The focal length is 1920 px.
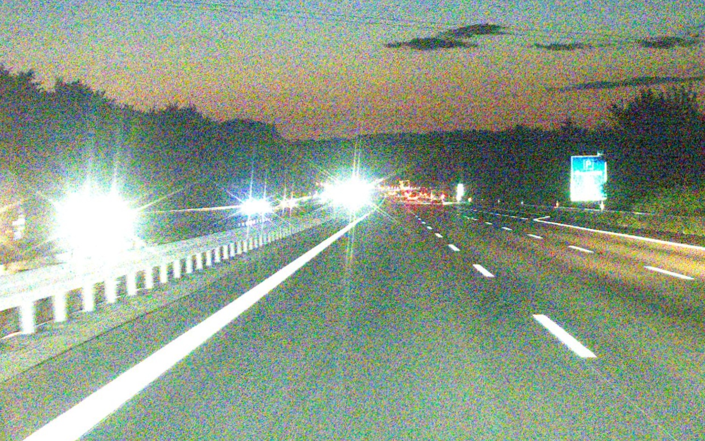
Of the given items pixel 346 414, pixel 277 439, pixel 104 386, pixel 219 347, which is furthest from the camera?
pixel 219 347

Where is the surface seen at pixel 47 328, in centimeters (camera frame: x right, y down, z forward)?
(-319, 113, 2020)

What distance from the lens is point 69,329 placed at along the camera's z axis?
837 inches

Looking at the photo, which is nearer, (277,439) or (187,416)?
(277,439)

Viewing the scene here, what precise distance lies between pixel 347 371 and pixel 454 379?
1011 mm

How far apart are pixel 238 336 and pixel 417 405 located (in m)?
6.34

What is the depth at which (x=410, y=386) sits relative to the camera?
15036 mm

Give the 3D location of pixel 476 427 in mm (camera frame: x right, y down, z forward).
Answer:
(814, 1354, 12585)

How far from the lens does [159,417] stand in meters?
13.0

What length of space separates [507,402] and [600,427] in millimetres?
1637

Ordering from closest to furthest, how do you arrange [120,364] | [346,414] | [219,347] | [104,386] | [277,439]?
[277,439]
[346,414]
[104,386]
[120,364]
[219,347]

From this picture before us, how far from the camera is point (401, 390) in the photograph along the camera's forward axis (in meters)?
14.9

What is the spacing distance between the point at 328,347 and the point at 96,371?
3.29 m

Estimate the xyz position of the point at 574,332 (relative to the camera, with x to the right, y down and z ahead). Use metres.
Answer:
(2.48, 1.24, 21.28)

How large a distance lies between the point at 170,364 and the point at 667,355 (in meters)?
4.90

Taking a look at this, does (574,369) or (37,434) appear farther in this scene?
(574,369)

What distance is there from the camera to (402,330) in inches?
840

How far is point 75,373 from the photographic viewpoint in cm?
1609

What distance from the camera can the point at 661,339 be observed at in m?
20.3

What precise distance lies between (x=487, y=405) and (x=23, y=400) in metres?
3.37

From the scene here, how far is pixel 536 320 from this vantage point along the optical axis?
911 inches

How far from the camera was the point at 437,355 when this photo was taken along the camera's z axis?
59.6ft

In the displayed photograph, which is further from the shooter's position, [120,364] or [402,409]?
[120,364]
